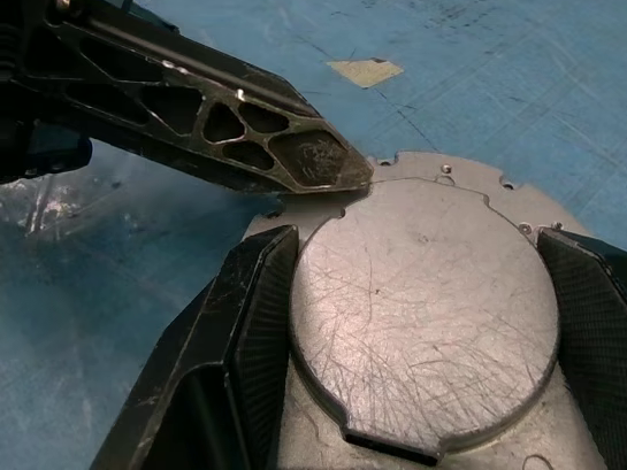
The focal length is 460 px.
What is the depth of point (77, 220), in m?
0.155
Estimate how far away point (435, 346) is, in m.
0.085
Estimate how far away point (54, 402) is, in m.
0.119
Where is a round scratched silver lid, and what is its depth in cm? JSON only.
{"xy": [426, 308], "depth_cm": 9.0}
